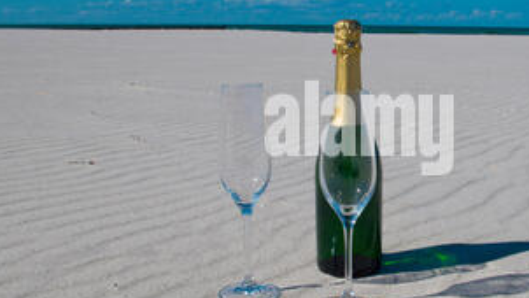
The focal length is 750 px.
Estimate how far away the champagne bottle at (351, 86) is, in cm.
88.8
